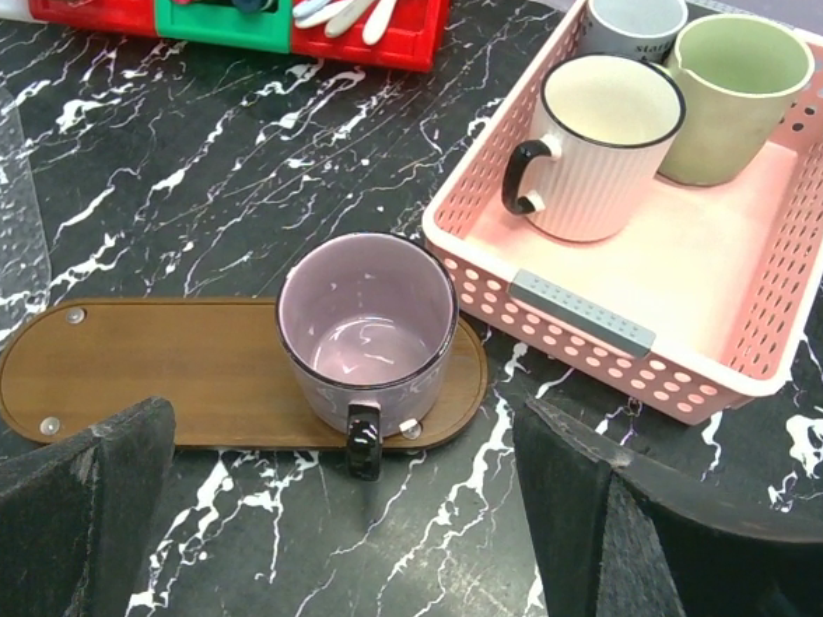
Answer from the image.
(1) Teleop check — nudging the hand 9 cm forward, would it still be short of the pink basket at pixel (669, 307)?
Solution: yes
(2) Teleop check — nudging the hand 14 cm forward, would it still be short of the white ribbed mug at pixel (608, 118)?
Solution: yes
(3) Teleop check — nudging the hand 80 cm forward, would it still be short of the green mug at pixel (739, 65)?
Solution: no
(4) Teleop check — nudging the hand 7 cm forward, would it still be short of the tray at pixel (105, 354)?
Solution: yes
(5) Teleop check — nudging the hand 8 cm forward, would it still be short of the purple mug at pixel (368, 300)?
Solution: yes
